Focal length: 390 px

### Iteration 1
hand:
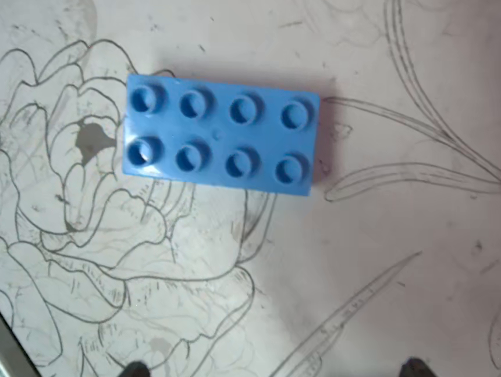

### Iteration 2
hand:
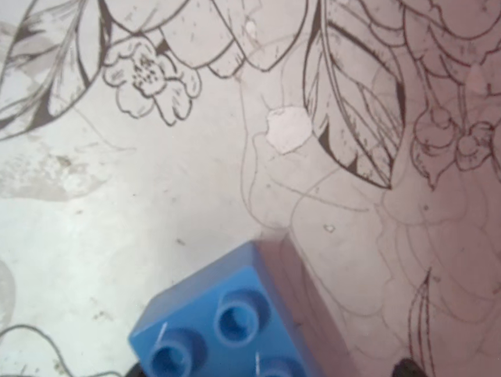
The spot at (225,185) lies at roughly 10.4 centimeters from the camera.
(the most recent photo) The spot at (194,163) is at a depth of 10.3 centimeters.
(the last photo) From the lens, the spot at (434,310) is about 10.8 centimeters away.
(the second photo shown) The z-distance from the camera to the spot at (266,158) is 10.3 centimeters.
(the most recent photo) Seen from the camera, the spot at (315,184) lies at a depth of 10.4 centimeters.
